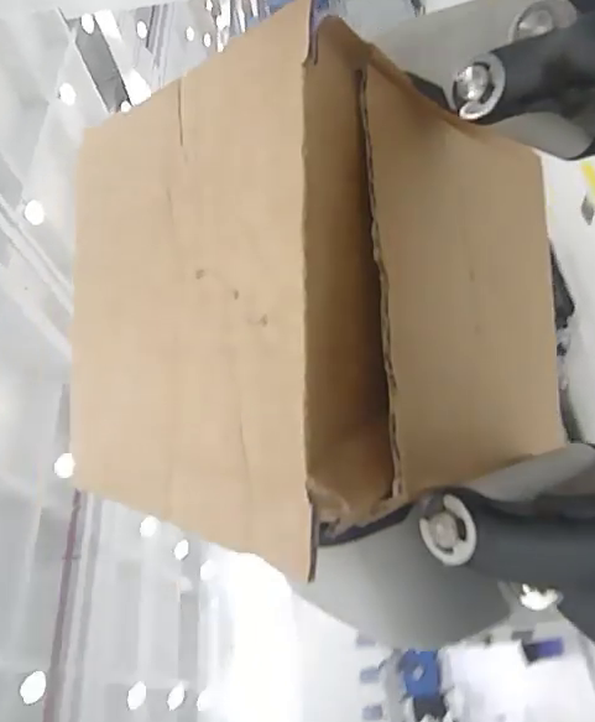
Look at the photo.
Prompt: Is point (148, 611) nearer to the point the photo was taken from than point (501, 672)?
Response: No

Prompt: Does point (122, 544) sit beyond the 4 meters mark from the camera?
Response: Yes

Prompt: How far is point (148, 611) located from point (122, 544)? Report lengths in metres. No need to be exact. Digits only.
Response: 1.2

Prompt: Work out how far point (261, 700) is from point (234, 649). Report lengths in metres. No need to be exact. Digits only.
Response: 0.8

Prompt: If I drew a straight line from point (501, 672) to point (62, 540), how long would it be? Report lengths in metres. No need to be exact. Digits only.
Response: 5.9

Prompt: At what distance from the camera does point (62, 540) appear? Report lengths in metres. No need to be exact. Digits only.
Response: 8.6

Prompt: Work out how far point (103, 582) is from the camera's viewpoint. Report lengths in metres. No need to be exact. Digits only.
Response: 8.6

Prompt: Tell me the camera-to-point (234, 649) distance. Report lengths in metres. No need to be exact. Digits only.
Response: 9.7

